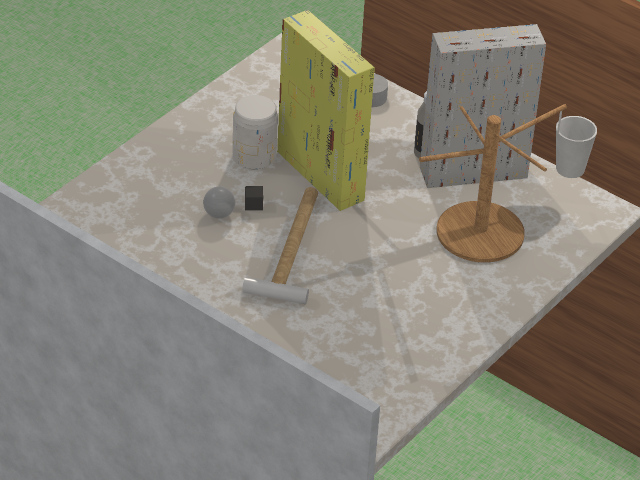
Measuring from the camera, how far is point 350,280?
3.775 meters

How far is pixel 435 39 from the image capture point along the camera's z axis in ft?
12.454

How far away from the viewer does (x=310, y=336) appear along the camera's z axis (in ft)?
12.032

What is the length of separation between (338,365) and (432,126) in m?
0.512

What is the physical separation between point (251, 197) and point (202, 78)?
1820mm

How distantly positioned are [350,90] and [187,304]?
19.70 inches

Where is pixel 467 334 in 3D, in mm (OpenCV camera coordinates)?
(248, 159, 3688)

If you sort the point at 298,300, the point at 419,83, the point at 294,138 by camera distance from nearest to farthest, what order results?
the point at 298,300 < the point at 294,138 < the point at 419,83

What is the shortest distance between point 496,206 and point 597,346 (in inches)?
32.01

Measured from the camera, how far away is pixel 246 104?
3940 millimetres

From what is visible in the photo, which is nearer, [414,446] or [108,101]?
[414,446]

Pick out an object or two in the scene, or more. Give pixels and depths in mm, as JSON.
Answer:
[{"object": "block", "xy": [253, 197], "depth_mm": 3881}, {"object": "box", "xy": [483, 92], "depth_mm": 3845}]

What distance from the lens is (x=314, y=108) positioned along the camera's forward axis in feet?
12.634

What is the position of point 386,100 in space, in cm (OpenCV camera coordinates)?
(12.6, -26.4, 415.5)

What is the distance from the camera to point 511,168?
3978 mm

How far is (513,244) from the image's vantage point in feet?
12.608

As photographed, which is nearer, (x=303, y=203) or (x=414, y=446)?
(x=303, y=203)

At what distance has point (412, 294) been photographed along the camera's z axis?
3756mm
